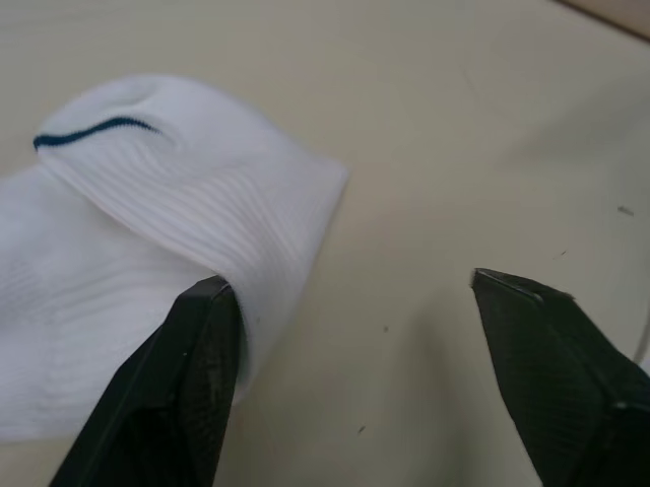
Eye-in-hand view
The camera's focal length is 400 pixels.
closer to camera (point <258, 241> vs point <181, 389>) ... point <181, 389>
depth at point <558, 300> (mm) ... 74
line length point <103, 211> to point <181, 389> (mm) ... 59
